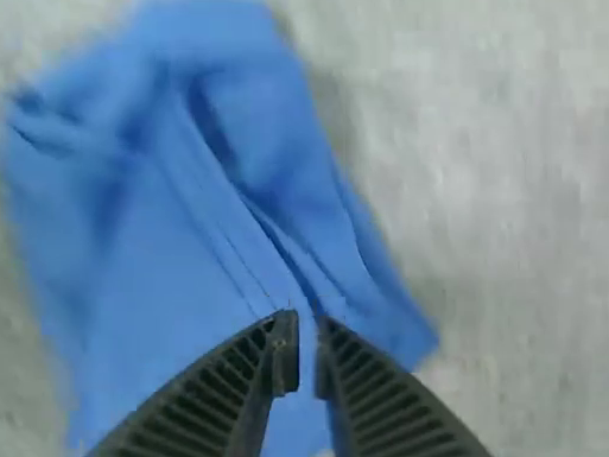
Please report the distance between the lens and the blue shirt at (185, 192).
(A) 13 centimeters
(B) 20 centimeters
(B)

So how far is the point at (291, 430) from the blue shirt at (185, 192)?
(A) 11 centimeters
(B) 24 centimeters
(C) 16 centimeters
(A)

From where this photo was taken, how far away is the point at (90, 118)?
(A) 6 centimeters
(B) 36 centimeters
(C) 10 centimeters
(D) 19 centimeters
(D)

